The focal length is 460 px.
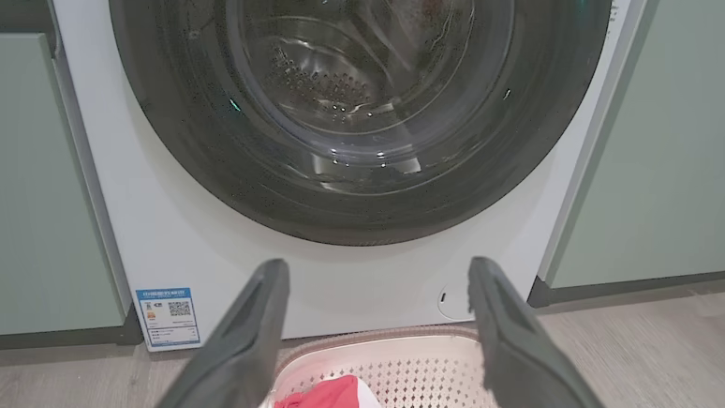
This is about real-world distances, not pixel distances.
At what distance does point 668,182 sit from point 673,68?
0.195m

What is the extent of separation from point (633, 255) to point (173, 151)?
0.732m

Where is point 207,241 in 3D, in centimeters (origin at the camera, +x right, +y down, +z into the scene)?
(-19.6, 4.8, 60.0)

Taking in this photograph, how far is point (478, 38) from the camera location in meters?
0.526

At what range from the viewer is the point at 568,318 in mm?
837

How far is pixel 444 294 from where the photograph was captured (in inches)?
28.70

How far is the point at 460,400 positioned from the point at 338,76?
452mm

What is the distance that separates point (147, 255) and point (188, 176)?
0.424ft

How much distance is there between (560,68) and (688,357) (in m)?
0.614

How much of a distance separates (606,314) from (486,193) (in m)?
0.470

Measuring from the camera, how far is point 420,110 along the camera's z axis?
574mm

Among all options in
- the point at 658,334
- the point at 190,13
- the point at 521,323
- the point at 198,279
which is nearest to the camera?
the point at 521,323

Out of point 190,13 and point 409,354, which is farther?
point 409,354

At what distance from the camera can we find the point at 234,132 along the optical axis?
1.669 ft

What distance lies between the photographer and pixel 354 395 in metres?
0.525

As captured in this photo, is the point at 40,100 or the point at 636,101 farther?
the point at 636,101

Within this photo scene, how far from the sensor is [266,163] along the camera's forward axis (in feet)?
1.732

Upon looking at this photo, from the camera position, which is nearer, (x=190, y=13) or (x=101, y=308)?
(x=190, y=13)

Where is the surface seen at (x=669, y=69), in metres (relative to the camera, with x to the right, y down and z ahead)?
(0.401, -0.176, 0.577)

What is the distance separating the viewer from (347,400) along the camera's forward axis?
518mm

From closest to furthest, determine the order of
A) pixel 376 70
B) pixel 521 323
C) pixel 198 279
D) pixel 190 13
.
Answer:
pixel 521 323, pixel 190 13, pixel 376 70, pixel 198 279

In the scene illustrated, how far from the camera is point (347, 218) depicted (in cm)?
56.8

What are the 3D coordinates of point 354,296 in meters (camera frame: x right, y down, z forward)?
(-0.011, 0.140, 0.698)
